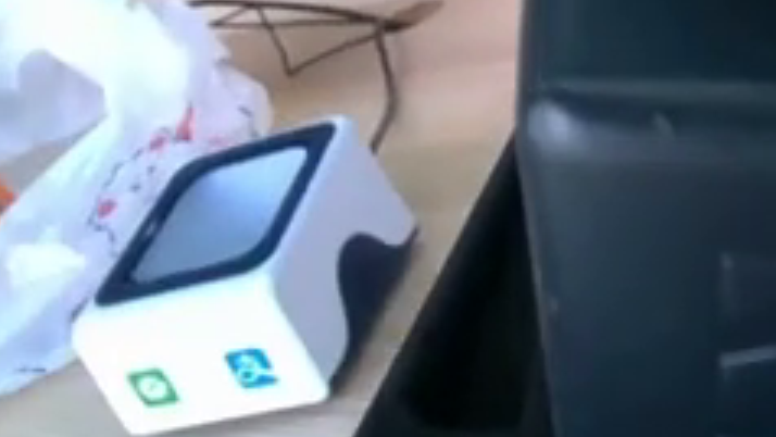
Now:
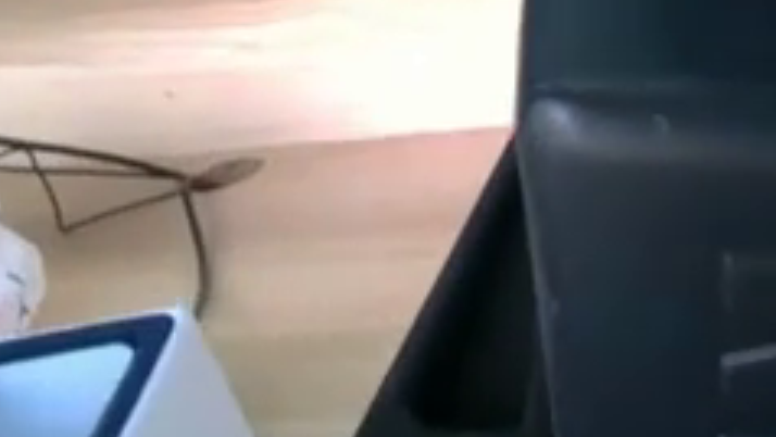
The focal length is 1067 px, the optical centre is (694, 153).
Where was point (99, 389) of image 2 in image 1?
[282, 180]
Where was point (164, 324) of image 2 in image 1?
[328, 130]
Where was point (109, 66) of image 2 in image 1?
out of view
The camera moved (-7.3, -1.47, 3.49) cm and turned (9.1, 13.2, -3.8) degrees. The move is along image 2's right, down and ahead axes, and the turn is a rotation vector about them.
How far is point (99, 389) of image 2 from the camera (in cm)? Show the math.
Same point in image 1: (282, 180)
Lens distortion: small
Without the rotation = (282, 180) rotated by (-9.1, -13.2, 3.8) degrees = (-52, 327)
Shift in x = -52 − 99 = -151 px
Pixels from centre = -52 − 694 = -746 px
Depth = (focal length × move right − pixels from centre × move ahead) ÷ shift = (1067 × (-7.3) − (-746) × 3.49) ÷ (-151) = (-7789.1 − (-2603.54)) ÷ (-151) = -5185.56 ÷ (-151) = 34.3 cm
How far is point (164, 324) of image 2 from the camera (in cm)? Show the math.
Same point in image 1: (328, 130)
Lens distortion: small
Without the rotation = (328, 130) rotated by (-9.1, -13.2, 3.8) degrees = (16, 272)
Shift in x = 16 − 164 = -148 px
Pixels from centre = 16 − 694 = -678 px
Depth = (focal length × move right − pixels from centre × move ahead) ÷ shift = (1067 × (-7.3) − (-678) × 3.49) ÷ (-148) = (-7789.1 − (-2366.22)) ÷ (-148) = -5422.88 ÷ (-148) = 36.6 cm
